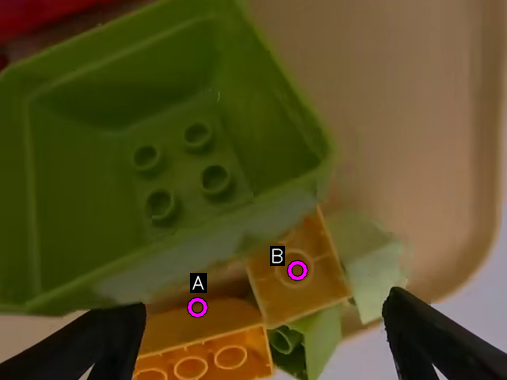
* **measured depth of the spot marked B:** 0.108 m.
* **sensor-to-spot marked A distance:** 0.131 m.
